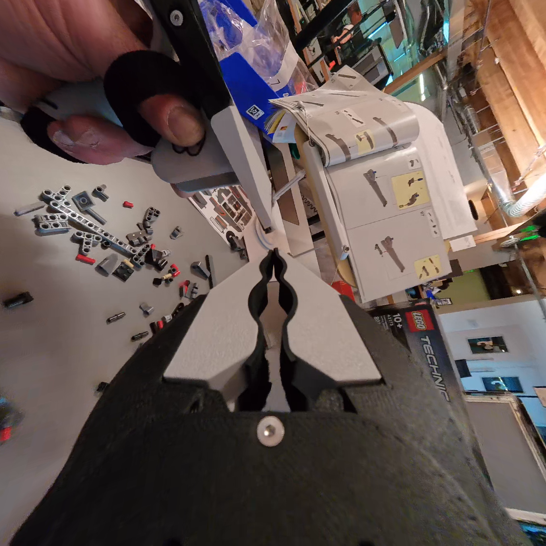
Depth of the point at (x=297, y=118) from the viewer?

40.1 cm

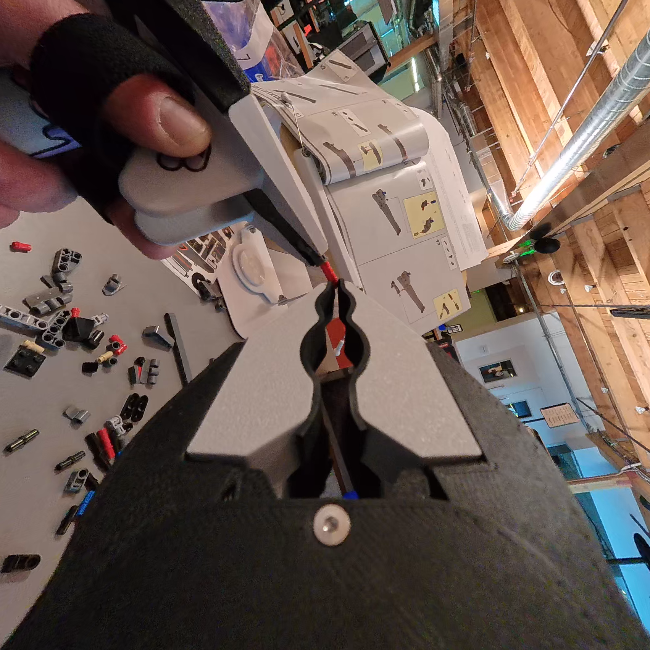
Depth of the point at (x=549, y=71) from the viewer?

360.3 cm

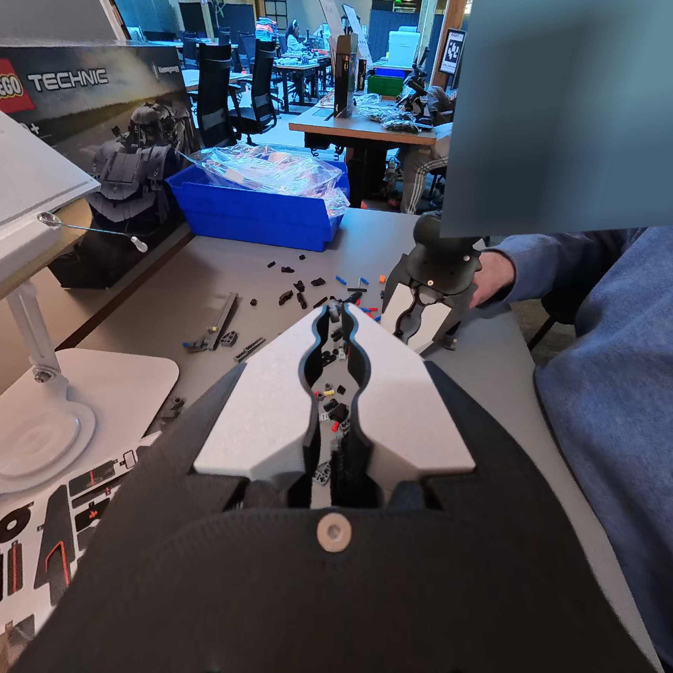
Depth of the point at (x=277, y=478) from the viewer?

6.8 cm

